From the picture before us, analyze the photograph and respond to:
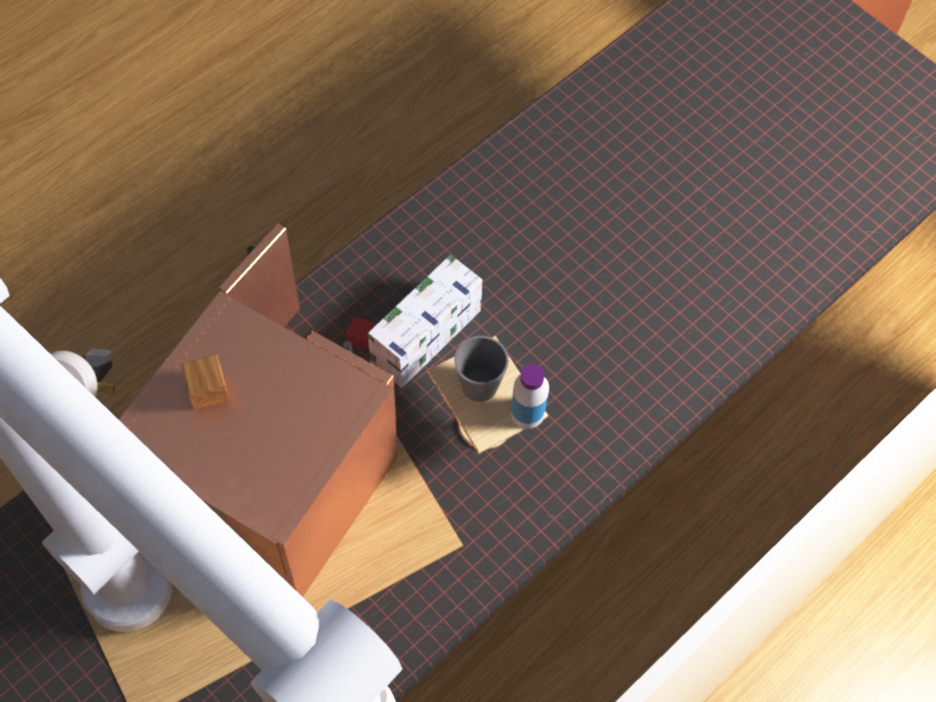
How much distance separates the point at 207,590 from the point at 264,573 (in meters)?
0.049

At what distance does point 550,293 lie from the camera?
210.0cm

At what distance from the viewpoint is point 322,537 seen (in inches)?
71.61

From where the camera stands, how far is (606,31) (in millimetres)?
3248

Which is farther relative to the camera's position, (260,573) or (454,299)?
(454,299)

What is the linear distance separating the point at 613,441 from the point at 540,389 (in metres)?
0.238

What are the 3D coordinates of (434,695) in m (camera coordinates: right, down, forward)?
(-0.060, 0.619, 2.555)

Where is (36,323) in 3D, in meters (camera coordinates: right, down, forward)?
(-0.872, -0.056, 2.878)

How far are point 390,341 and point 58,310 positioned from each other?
118.7cm

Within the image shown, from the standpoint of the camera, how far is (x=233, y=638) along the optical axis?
46.68 inches

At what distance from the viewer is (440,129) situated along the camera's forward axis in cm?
311.5

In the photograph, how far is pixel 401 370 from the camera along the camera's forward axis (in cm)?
197.5

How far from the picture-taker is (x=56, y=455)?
3.880 feet

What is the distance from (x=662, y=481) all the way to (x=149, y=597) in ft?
3.959

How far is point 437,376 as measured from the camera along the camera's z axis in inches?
75.31

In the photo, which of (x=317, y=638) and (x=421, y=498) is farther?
(x=421, y=498)

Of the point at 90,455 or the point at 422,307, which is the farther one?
the point at 422,307
